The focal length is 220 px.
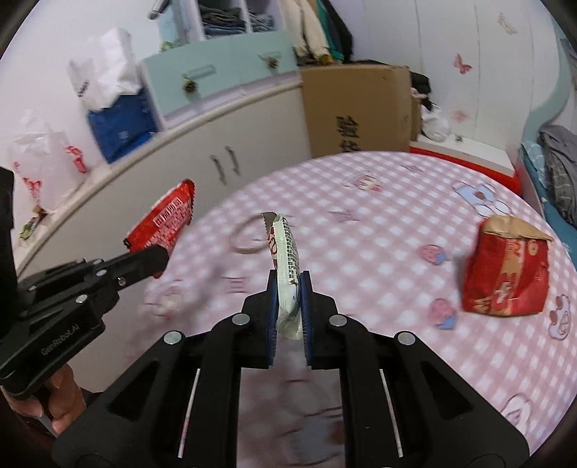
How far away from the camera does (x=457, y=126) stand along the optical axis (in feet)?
3.477

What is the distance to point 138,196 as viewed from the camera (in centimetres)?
56.9

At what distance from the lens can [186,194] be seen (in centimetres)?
14.7

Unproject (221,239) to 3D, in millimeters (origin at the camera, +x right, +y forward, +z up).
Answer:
(-86, 268, -23)

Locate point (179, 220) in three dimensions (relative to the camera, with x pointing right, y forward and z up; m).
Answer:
(-0.076, 0.141, 0.001)

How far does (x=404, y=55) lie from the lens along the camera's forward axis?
988 millimetres

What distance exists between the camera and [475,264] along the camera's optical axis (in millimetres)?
114

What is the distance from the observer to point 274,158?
977 millimetres

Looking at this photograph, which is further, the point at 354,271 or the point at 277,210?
the point at 277,210

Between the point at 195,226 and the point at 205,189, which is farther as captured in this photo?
the point at 205,189

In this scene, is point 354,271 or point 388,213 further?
point 388,213

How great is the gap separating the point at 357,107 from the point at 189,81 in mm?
673

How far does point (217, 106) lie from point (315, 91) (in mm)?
442

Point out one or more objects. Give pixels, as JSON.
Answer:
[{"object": "brown cord ring", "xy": [249, 234]}, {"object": "crumpled red paper bag", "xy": [505, 266]}]

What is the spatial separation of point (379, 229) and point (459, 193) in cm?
15.1

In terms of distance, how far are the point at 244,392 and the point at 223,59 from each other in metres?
0.990

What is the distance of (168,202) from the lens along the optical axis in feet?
0.444

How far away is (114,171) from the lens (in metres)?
0.485
